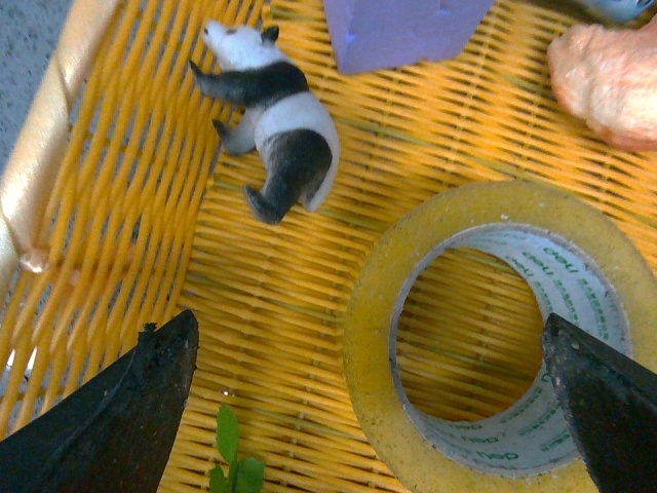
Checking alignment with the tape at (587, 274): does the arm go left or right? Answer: Right.
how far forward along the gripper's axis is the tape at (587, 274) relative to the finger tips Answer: Still 3.8 centimeters.
